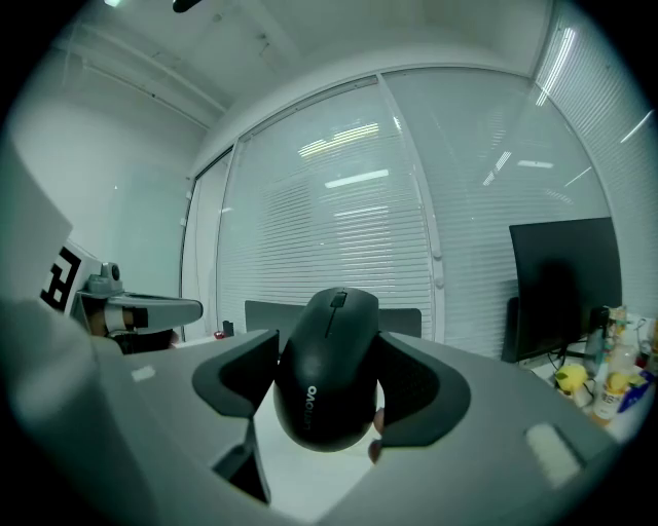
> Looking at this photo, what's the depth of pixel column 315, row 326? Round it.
The depth is 10 cm.
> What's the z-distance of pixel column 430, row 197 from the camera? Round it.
47 cm, roughly.
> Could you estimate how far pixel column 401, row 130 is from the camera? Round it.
About 54 cm.
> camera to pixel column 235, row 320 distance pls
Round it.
79 cm or so.
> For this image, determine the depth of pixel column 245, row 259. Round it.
81 cm or so.
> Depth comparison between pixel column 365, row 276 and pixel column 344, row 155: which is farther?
Pixel column 344, row 155, it's more distant.
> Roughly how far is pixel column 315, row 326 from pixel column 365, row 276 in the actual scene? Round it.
roughly 46 cm
